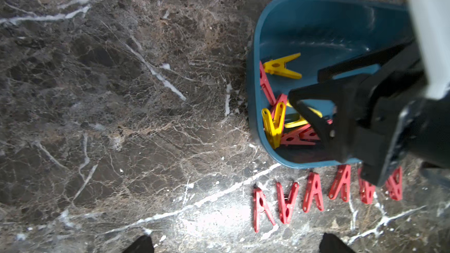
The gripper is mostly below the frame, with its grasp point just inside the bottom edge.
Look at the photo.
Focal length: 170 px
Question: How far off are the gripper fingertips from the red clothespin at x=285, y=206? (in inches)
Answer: roughly 6.6 in

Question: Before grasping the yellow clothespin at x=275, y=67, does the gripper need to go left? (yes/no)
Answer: no

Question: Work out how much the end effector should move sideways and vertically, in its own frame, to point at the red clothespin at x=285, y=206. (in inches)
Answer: right: 2.8 in and down: 3.7 in

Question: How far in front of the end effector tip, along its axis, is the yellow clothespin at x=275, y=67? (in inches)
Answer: roughly 7.1 in

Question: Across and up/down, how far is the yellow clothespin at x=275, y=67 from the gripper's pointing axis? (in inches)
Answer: right: 2.1 in and up: 2.7 in

